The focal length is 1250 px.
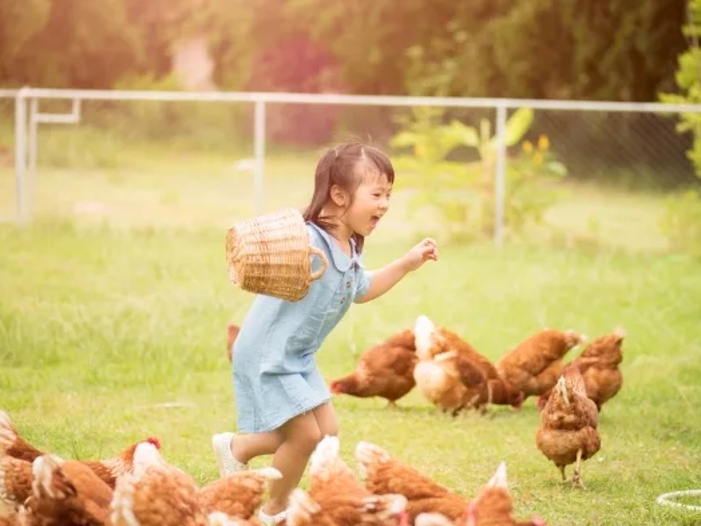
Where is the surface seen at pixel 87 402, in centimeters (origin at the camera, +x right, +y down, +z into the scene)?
(-161, 85, 768)

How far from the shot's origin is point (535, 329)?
10287 millimetres

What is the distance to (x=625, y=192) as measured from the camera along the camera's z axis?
2344 cm

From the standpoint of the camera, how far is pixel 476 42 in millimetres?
27909

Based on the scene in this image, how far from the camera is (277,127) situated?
34.2 metres

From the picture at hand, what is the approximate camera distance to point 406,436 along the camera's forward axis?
7264 millimetres

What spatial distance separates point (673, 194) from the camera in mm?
22757

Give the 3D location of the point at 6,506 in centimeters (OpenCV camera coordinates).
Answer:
(-128, 91, 466)

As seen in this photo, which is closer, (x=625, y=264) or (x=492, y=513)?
(x=492, y=513)

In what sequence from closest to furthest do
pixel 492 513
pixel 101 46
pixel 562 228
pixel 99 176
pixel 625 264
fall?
pixel 492 513 → pixel 625 264 → pixel 562 228 → pixel 99 176 → pixel 101 46

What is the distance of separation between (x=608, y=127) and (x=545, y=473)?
67.0 ft

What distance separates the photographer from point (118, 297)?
1084 centimetres

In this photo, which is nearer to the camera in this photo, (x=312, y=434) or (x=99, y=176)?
(x=312, y=434)

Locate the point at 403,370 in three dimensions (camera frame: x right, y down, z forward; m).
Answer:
(0.34, 0.68, 7.94)

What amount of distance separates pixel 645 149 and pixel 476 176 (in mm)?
11283

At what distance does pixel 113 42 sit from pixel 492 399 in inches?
1015

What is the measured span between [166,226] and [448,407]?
8.62 m

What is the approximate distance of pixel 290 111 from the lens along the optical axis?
112ft

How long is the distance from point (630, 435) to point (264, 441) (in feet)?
9.60

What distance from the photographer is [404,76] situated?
31.3 meters

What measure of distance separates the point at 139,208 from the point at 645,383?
12.2 meters

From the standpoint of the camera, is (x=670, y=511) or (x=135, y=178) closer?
(x=670, y=511)

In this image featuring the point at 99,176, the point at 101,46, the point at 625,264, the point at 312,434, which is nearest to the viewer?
the point at 312,434
